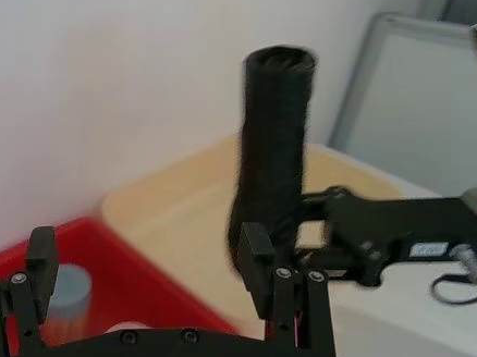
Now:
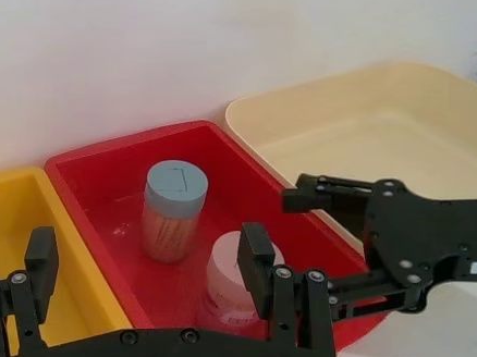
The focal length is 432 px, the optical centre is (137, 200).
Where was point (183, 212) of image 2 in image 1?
[73, 313]
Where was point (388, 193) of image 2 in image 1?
moved
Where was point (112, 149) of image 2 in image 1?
[2, 262]
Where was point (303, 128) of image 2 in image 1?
[176, 202]
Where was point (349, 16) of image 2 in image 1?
[190, 109]
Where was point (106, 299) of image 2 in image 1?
out of view
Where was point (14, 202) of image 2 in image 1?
out of view
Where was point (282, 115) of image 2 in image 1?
[154, 196]
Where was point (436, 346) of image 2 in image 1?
out of view
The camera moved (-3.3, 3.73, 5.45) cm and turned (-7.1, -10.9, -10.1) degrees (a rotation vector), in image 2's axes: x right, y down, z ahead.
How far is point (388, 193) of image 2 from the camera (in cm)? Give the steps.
Match in image 1: it moved, so can't triangulate
Estimated depth: about 24.9 cm
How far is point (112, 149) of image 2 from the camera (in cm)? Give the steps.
Match in image 1: (2, 262)
Lens distortion: small
Corrected for the turn = (2, 262) rotated by (7.1, 10.9, 10.1) degrees = (85, 190)
Shift in y = 190 - 149 = 41 px
Pixels from centre = 190 - 200 = -10 px
Depth = (focal length * move down - pixels from centre * move ahead) / shift = (432 * 3.73 - (-10) * 5.45) / 41 = (1611.36 - (-54.5)) / 41 = 1665.86 / 41 = 40.6 cm
